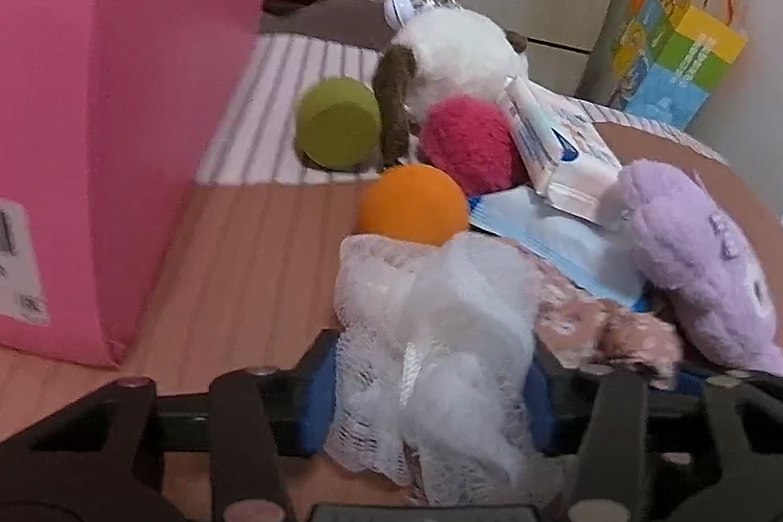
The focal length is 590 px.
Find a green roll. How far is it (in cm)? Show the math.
Location: (339, 117)
Endpoints: (337, 76), (337, 169)
Apparent span = 169 - 76 = 93 px
Real span ≈ 4.1 cm
Distance from the camera = focal length * real span / apparent span = 590 * 4.1 / 93 = 26.0 cm
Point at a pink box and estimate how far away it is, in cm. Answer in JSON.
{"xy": [20, 46], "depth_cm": 9.1}
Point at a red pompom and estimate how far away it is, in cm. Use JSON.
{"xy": [465, 139], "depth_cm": 26.3}
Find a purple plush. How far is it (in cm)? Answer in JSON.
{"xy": [684, 242], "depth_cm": 18.6}
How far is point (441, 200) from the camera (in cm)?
20.6
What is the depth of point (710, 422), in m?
0.079
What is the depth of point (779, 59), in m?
0.675
